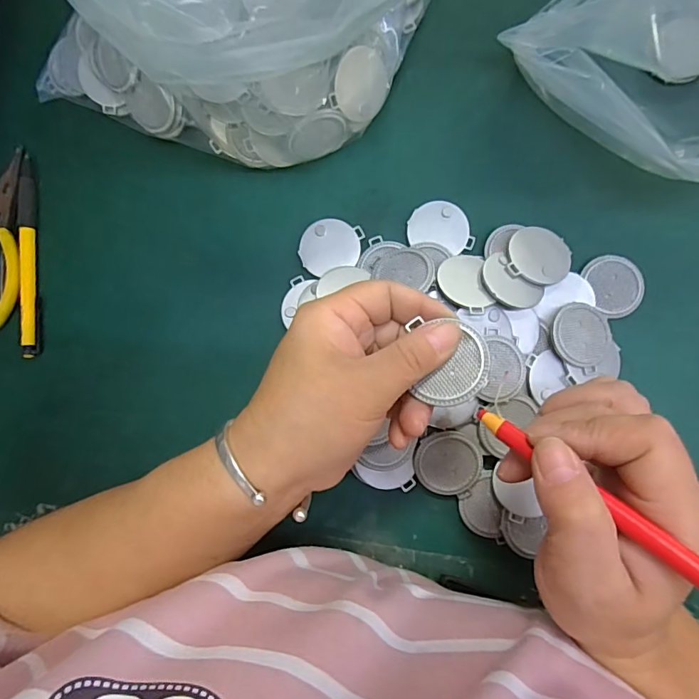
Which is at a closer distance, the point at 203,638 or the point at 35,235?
the point at 203,638

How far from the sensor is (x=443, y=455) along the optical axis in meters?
0.289

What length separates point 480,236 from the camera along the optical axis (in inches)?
12.37

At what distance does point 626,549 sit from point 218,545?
0.169 metres

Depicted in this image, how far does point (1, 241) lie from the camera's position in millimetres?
323

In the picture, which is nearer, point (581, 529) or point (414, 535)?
point (581, 529)

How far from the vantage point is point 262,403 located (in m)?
0.201

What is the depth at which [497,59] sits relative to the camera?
12.80 inches

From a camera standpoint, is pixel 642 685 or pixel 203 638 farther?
pixel 642 685

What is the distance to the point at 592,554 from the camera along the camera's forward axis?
0.163 metres

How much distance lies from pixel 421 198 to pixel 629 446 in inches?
8.31

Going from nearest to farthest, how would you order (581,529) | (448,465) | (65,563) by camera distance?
(581,529) < (65,563) < (448,465)

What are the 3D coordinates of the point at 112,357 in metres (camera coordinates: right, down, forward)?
(-0.161, 0.006, 0.320)

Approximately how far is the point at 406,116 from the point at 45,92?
0.852ft

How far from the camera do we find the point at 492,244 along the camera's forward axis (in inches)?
12.05

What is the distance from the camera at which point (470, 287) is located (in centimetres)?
29.2

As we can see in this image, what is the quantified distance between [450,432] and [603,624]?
0.412ft

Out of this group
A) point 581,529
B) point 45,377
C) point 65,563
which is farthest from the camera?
point 45,377

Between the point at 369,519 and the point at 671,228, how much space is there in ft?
0.899

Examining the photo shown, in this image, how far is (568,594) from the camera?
0.172m

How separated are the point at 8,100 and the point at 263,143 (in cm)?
19.9

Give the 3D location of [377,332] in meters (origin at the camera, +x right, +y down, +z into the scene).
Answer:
(0.014, -0.009, 0.229)

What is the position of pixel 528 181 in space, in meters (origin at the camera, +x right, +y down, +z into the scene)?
(0.121, -0.113, 0.317)
